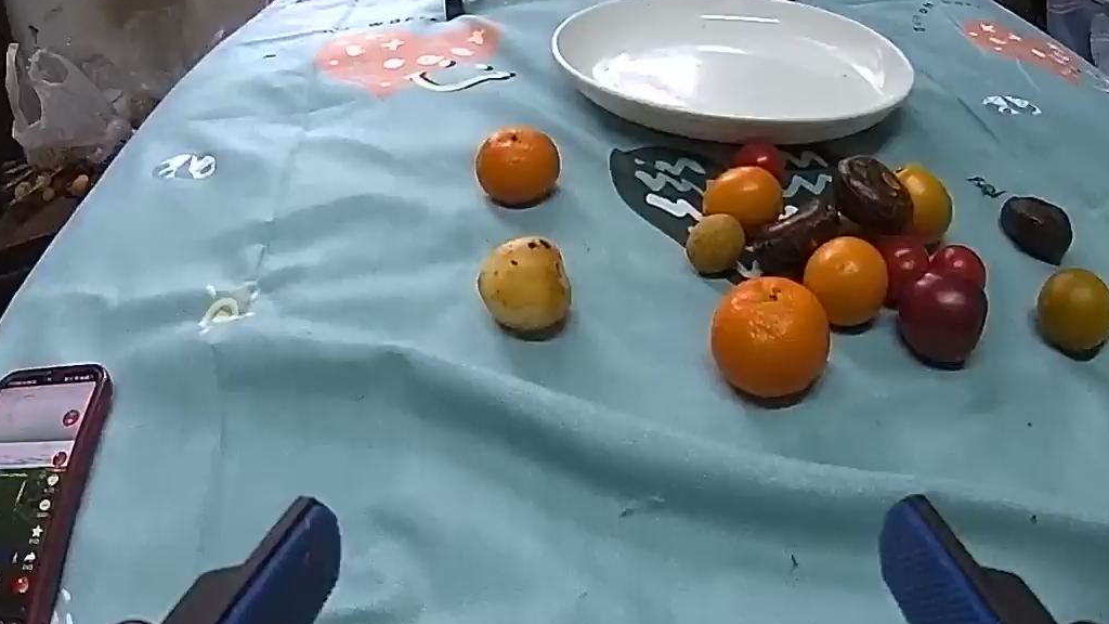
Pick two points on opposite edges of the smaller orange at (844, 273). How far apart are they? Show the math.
Physical span ≈ 3.8 cm
Endpoints: (824, 243), (876, 318)
Span in the image = √((876 - 824)² + (318 - 243)²) = 91 px
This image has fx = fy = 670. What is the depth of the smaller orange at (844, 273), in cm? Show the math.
Distance = focal length × physical span / span in the image = 670 × 3.8 / 91 = 28.0 cm
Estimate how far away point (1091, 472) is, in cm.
20.5
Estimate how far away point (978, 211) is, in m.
0.34
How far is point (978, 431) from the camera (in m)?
0.23
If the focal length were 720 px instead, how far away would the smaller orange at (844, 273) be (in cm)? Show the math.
Distance = focal length × physical span / span in the image = 720 × 3.8 / 91 = 30.1 cm
